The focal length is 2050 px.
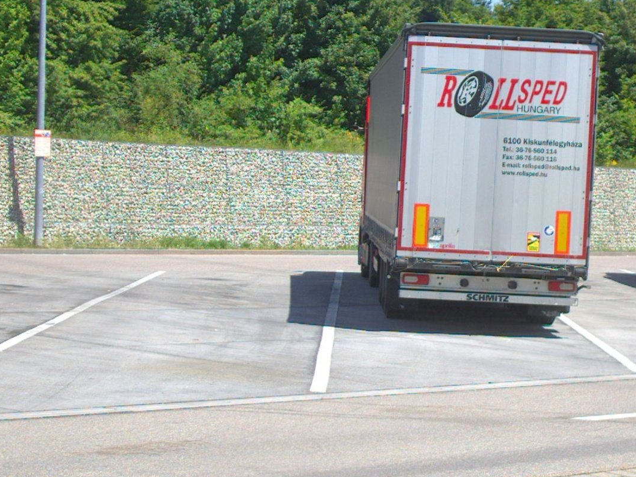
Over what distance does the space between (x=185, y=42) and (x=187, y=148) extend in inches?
208

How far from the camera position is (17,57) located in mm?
51501

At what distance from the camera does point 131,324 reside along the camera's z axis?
25817mm

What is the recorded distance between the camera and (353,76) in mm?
59651

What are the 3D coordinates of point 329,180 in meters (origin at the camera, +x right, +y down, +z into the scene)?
(0.31, -1.55, 55.41)

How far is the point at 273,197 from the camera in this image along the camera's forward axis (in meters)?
53.9

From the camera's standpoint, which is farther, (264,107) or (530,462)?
(264,107)

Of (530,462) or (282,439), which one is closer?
(530,462)

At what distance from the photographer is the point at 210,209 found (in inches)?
2061

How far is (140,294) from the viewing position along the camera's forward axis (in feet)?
106

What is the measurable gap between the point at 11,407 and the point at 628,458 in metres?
5.68

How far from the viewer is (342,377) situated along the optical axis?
20552 millimetres

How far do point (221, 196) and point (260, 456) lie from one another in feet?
129

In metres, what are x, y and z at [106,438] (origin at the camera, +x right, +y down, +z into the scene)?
(-1.50, 1.41, 14.52)

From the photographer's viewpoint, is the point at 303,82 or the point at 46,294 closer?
the point at 46,294

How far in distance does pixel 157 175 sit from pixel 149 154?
1.91ft

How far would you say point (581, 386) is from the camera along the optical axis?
20.4 metres

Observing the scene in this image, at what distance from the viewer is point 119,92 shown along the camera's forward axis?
5368 centimetres

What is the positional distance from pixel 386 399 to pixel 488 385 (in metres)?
2.19

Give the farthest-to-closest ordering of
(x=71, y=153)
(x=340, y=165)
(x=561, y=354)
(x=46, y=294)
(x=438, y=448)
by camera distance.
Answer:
(x=340, y=165) > (x=71, y=153) > (x=46, y=294) > (x=561, y=354) > (x=438, y=448)

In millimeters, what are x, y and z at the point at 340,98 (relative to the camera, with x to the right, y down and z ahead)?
(668, -4059, 59744)

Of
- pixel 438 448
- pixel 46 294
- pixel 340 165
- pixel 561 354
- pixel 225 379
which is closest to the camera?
pixel 438 448

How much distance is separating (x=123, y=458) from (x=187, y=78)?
42.4 metres
